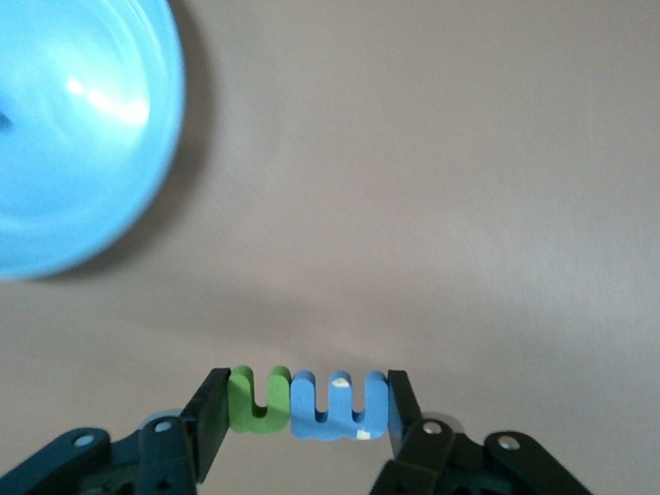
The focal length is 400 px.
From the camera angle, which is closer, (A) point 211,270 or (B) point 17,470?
(B) point 17,470

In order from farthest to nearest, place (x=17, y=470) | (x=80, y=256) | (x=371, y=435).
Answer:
(x=80, y=256) > (x=371, y=435) > (x=17, y=470)

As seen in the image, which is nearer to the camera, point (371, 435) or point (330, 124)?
point (371, 435)

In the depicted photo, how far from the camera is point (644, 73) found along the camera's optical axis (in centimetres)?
21.2

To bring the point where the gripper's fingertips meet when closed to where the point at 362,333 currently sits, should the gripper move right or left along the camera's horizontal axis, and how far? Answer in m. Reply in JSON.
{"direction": "right", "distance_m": 0.027}

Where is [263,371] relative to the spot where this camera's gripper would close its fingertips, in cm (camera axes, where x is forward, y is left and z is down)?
(6.4, 3.0, 0.6)

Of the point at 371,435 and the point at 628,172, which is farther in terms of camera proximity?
the point at 628,172

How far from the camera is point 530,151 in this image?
216 millimetres

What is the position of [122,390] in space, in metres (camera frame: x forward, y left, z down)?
(0.230, 0.123, 0.080)

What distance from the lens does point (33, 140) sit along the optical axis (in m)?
0.215

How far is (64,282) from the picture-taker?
22.6 centimetres

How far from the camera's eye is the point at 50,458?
0.320 feet

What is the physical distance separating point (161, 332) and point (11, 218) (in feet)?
0.329

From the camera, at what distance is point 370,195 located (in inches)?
8.65

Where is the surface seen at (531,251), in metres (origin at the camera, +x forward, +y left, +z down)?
(0.220, -0.110, 0.000)

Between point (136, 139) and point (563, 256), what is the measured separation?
0.240m

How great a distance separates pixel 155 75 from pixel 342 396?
181mm

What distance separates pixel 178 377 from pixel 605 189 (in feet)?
0.858

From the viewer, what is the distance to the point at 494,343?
0.738ft

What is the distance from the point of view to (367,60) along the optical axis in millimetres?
214

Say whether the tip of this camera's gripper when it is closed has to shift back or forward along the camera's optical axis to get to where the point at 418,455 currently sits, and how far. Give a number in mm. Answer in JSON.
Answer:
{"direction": "back", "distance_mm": 65}

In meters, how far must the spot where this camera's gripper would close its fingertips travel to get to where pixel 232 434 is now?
0.094

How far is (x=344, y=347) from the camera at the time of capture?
22.7 centimetres

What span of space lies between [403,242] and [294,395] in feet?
0.360

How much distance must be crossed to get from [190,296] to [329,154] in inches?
4.39

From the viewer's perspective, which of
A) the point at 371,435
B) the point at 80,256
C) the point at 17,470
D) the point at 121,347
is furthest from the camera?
the point at 121,347

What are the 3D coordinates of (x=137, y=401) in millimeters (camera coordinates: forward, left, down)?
(231, 114, 87)
